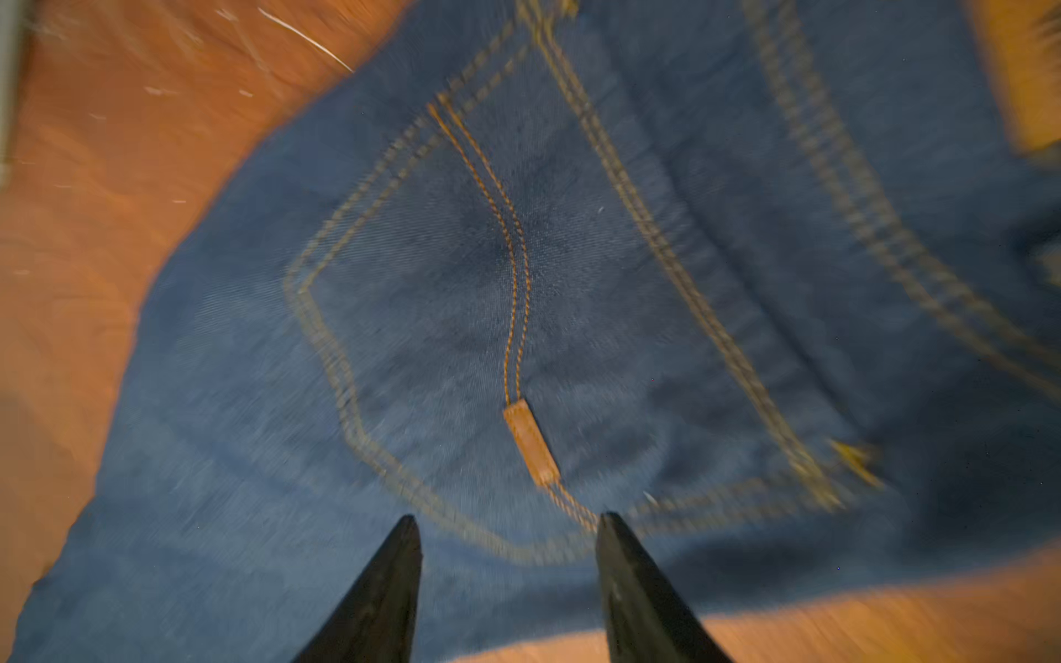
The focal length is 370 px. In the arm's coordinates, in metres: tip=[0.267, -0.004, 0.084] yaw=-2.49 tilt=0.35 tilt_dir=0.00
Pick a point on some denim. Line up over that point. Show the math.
Denim: at (698, 224)
Going straight down, the gripper lands at: (546, 424)
Error right in the picture ≈ 0.046 m
Error up in the picture ≈ 0.072 m
Picture right, in the arm's axes = (cos(yaw), sin(yaw)) = (cos(-2.49), sin(-2.49)) = (-0.795, -0.606)
Picture up, in the arm's axes = (-sin(yaw), cos(yaw)) = (0.606, -0.795)
Move = error right * picture right + error up * picture up = 0.046 * (-0.795, -0.606) + 0.072 * (0.606, -0.795) = (0.007, -0.085) m
Goal = tip + move = (0.267, -0.004) + (0.007, -0.085) = (0.274, -0.089) m
Length of the move = sqrt(0.007^2 + (-0.085)^2) = 0.085 m
Lined up before the move (within 0.02 m)? 0.085 >= 0.02, so no
